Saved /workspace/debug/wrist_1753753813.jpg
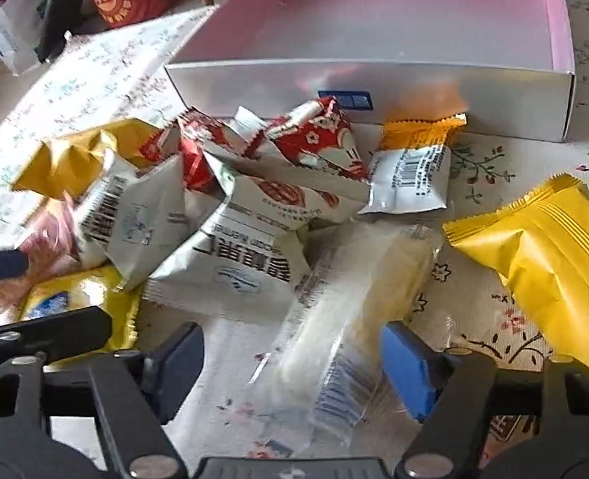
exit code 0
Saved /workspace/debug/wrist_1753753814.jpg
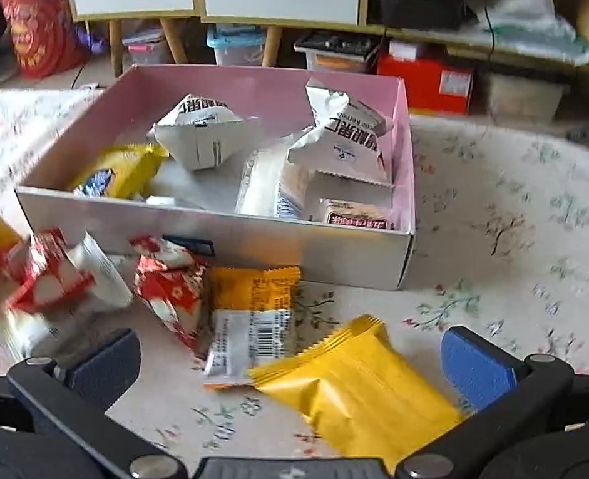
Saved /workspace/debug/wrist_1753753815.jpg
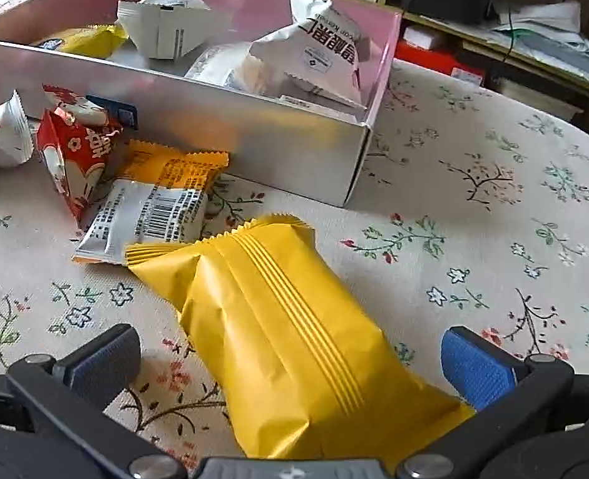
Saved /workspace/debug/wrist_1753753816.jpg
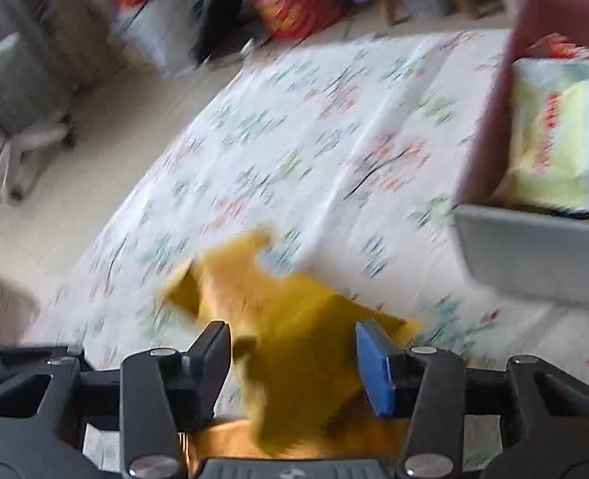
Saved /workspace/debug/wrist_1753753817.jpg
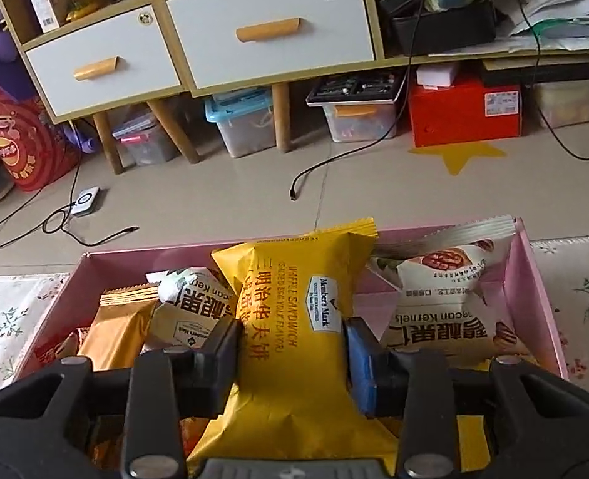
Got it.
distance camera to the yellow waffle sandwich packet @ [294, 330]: 134 mm
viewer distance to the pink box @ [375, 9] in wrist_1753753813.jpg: 345 mm
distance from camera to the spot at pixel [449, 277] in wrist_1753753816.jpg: 207 mm
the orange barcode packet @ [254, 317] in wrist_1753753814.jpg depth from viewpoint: 238 mm
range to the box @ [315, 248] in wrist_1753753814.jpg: 253 mm
